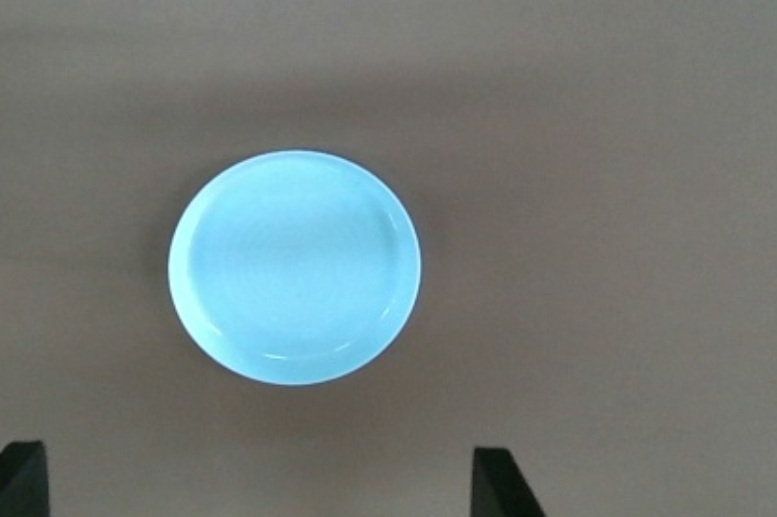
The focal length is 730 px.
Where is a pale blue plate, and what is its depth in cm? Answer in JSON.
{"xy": [296, 267], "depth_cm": 54.1}
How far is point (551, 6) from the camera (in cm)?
50.1
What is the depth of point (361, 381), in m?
0.57
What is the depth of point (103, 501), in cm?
59.1
